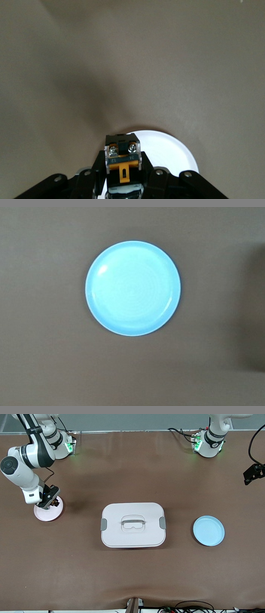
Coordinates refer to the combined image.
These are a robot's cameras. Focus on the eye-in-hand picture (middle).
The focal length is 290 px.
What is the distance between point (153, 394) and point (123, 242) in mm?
321

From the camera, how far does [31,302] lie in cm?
59.9

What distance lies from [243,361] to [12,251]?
1.729 ft

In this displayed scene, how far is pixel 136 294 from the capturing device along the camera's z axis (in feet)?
1.95

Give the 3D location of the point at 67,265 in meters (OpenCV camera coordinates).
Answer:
(-0.133, -0.083, 0.594)

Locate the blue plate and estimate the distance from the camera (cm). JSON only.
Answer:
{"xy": [133, 289], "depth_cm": 59.3}

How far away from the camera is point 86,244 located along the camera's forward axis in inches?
23.26

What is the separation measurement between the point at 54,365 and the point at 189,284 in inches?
12.92

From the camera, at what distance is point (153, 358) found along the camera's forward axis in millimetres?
611

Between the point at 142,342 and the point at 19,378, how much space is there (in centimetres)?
28.0

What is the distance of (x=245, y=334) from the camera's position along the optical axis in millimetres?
609

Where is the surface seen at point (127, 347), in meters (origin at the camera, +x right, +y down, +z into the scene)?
(-0.012, 0.086, 0.609)

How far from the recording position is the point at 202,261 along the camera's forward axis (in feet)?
1.96

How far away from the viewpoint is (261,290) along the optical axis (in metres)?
0.60

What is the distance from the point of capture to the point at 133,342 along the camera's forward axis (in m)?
0.61
